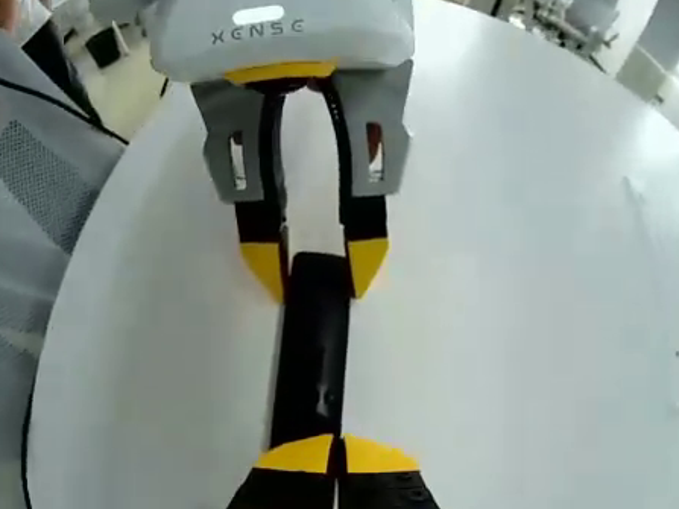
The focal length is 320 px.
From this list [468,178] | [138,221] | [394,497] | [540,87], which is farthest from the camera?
[540,87]

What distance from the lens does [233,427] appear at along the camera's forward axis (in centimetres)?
15.8

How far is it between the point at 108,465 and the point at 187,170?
0.23 meters

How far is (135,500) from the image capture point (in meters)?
0.13

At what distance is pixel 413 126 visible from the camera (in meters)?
0.27

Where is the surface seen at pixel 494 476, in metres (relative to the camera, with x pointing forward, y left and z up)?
(0.148, -0.099, -0.137)

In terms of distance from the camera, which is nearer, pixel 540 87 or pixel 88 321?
pixel 88 321

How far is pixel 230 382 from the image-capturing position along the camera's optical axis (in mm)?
170

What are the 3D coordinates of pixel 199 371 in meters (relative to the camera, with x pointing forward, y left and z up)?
(0.170, 0.084, -0.069)

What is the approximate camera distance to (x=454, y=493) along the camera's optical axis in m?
0.14

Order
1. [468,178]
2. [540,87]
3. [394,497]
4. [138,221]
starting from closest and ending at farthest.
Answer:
[394,497] → [138,221] → [468,178] → [540,87]

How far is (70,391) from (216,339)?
127 millimetres

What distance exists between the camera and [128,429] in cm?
14.8

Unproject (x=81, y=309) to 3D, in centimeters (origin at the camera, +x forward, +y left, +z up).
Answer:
(18.0, 19.3, -3.7)

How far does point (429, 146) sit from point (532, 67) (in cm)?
33.0

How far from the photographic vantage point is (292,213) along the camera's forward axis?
223 millimetres

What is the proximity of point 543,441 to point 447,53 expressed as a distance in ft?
1.45

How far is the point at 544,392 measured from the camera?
173 mm

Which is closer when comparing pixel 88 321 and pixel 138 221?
pixel 88 321

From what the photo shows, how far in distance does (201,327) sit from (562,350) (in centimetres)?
25.2

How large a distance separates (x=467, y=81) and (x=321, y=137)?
0.694 feet

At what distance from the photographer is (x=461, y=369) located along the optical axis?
0.590 feet

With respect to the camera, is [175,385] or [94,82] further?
[94,82]
